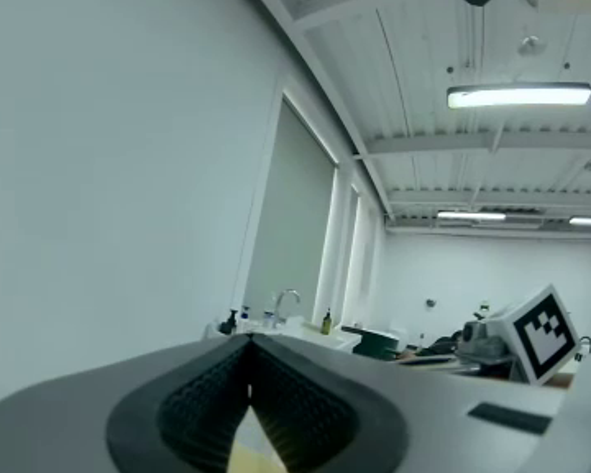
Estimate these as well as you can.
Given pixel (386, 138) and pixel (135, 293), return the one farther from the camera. pixel (386, 138)
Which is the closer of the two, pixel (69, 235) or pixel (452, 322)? pixel (69, 235)
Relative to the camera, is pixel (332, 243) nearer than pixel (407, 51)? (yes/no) no
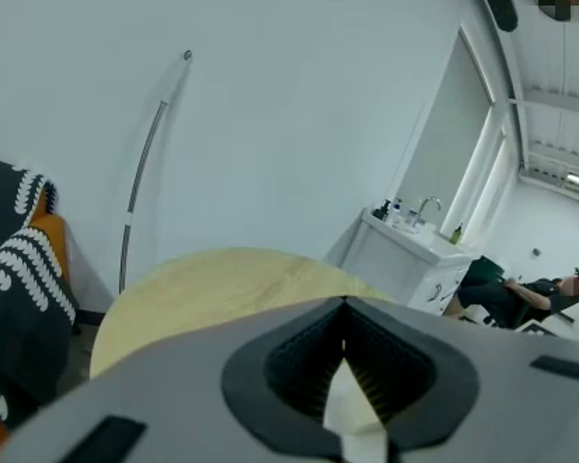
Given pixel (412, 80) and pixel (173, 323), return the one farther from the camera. pixel (412, 80)
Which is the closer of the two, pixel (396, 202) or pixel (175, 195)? pixel (175, 195)
